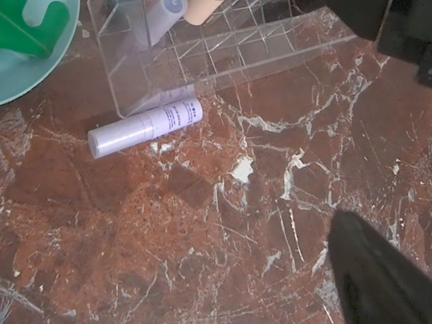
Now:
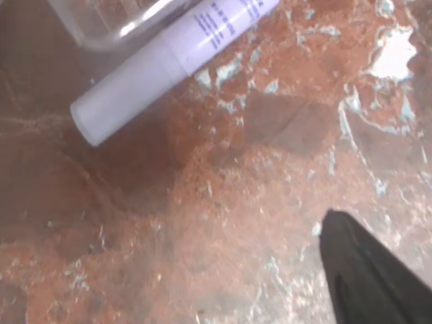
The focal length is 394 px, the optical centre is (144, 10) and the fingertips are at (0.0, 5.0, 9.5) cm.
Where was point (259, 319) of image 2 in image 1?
[151, 296]
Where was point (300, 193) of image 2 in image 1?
[187, 227]
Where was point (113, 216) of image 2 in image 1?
[86, 207]
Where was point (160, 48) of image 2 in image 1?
[144, 118]
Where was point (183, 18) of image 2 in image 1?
[158, 108]
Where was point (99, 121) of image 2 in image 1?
[105, 143]
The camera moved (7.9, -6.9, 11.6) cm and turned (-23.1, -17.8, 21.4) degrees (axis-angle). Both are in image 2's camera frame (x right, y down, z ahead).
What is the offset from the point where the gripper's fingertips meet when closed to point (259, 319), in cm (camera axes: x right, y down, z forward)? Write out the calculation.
Match in image 1: (151, 296)
Lens distortion: small
Corrected for the turn = (151, 296) rotated by (23.1, 17.8, -21.4) degrees = (334, 75)
Disparity in y = 75 − 319 = -244 px
Pixels from centre = 75 − 10 = 65 px
Depth = (focal length × move down − pixels from centre × move ahead) ÷ disparity = (394 × (-6.9) − 65 × 11.6) ÷ (-244) = (-2718.6 − 754) ÷ (-244) = -3472.6 ÷ (-244) = 14.2 cm
Right of the camera ≈ 4.1 cm
Down from the camera ≈ 10.4 cm
From the fingertips = (right, down, depth) − fingertips = (4.1, 10.4, 14.2) − (0.0, 5.0, 9.5) = (4.1, 5.4, 4.7) cm
Between the fingers? no
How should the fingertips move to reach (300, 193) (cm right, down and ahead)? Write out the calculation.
Match in image 1: (187, 227)
Lens distortion: small
Corrected for the turn = (187, 227) rotated by (23.1, 17.8, -21.4) degrees = (354, 12)
Disparity in y = 12 − 193 = -181 px
Pixels from centre = 12 − 10 = 2 px
Depth = (focal length × move down − pixels from centre × move ahead) ÷ disparity = (394 × (-6.9) − 2 × 11.6) ÷ (-181) = (-2718.6 − 23.2) ÷ (-181) = -2741.8 ÷ (-181) = 15.1 cm
Right of the camera ≈ 6.0 cm
Down from the camera ≈ 6.6 cm
From the fingertips = (right, down, depth) − fingertips = (6.0, 6.6, 15.1) − (0.0, 5.0, 9.5) = (6.0, 1.6, 5.6) cm
Between the fingers? no
